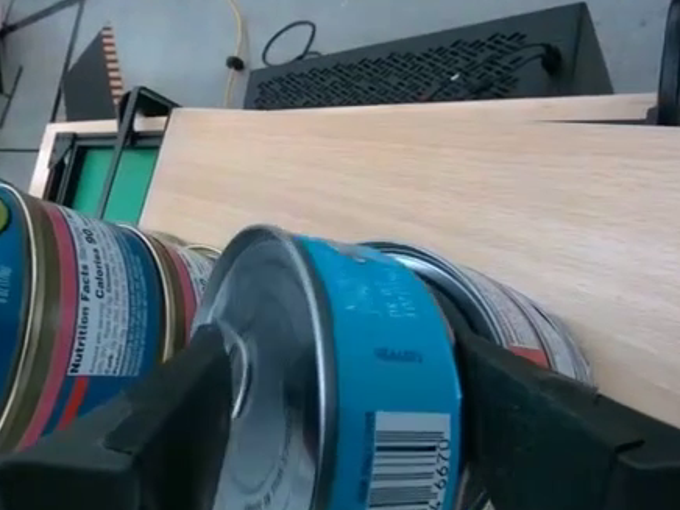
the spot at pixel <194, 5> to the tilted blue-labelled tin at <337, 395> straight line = 99 inches
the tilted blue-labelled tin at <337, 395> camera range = 3 inches
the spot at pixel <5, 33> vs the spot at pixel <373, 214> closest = the spot at pixel <373, 214>
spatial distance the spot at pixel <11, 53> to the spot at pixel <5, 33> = 13 inches
